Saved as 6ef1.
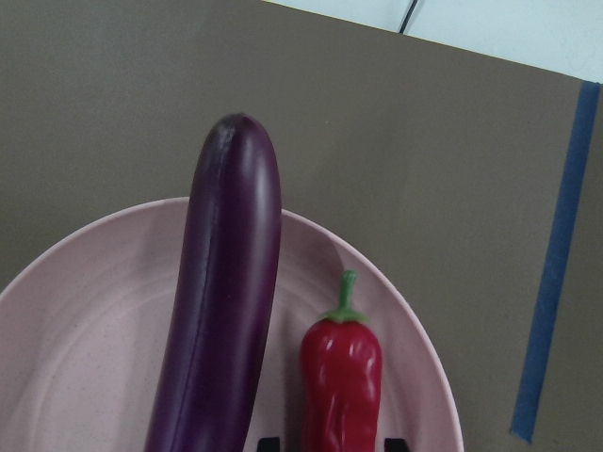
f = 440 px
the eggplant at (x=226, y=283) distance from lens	18.3 centimetres
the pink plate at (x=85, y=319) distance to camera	21.9 centimetres
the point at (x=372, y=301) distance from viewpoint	20.7 centimetres
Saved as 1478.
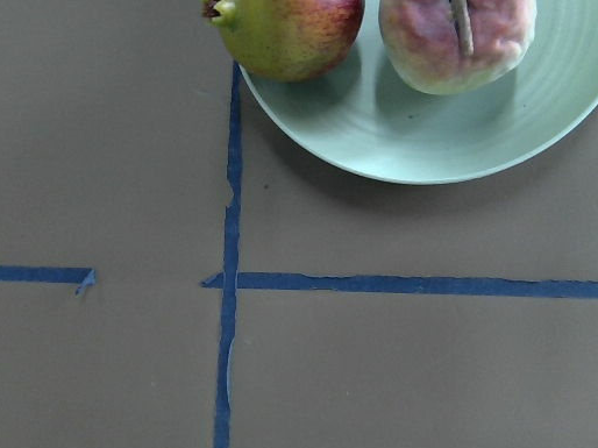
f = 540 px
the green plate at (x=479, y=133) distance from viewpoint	29.9 centimetres
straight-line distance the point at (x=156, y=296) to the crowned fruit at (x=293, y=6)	19.4 centimetres
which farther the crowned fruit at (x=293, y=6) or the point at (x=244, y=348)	the point at (x=244, y=348)
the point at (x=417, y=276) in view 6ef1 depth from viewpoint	22.4 centimetres
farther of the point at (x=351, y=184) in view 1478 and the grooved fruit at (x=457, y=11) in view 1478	the point at (x=351, y=184) in view 1478
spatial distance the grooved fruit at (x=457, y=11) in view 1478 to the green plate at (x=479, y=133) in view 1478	7.7 centimetres
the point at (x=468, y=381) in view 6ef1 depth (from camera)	20.7 centimetres
